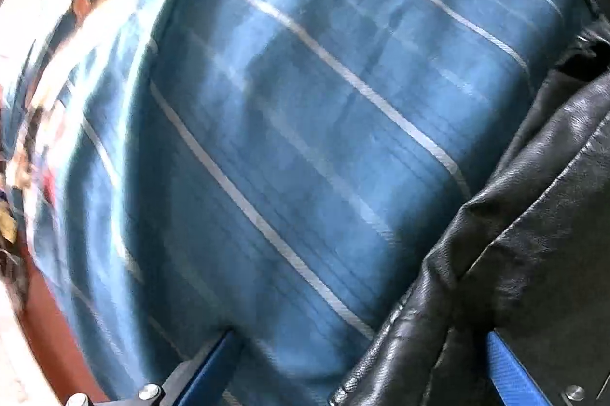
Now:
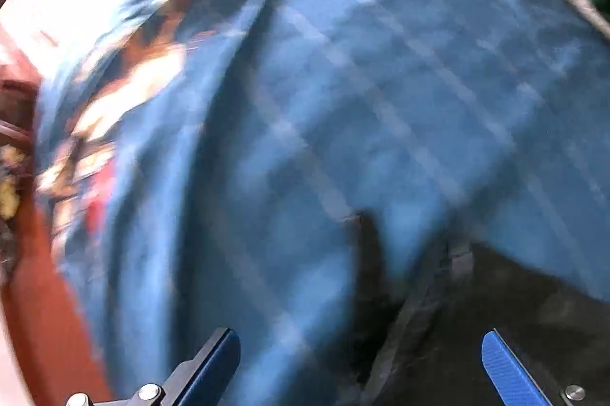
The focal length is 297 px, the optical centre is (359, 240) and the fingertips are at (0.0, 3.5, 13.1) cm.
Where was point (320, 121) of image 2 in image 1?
out of view
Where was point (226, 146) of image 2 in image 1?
[187, 54]
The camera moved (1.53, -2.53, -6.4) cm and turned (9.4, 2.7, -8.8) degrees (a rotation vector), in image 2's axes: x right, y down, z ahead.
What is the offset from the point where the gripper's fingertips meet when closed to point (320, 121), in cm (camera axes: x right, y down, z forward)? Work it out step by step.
In image 1: out of view, so can't triangulate
Depth by eye ≈ 19.0 cm
Right of the camera ≈ -2.7 cm
Down from the camera ≈ -8.2 cm
Offset = (right, down, depth) − fingertips = (-2.7, -8.2, 19.0) − (0.0, 3.5, 13.1) = (-2.7, -11.7, 5.9) cm
Between the fingers? no
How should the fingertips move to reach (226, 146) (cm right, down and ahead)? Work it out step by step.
In image 1: (187, 54)
Lens distortion: too large to triangulate
Depth by eye ≈ 18.3 cm
Right of the camera ≈ -9.3 cm
Down from the camera ≈ -6.6 cm
Offset = (right, down, depth) − fingertips = (-9.3, -6.6, 18.3) − (0.0, 3.5, 13.1) = (-9.3, -10.1, 5.2) cm
Between the fingers? no
